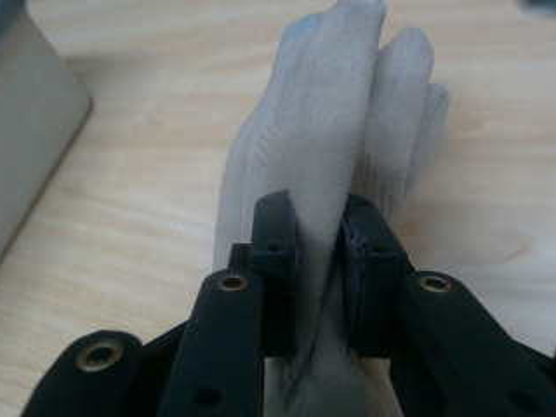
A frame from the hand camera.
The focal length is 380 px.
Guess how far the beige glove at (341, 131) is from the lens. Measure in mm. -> About 92 mm.
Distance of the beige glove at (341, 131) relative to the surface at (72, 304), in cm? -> About 17.2 cm.
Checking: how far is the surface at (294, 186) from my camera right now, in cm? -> About 9.5 cm.
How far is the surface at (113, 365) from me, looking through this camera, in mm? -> About 56 mm.
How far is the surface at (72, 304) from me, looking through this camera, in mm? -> About 193 mm.
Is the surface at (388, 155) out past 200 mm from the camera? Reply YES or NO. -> NO.
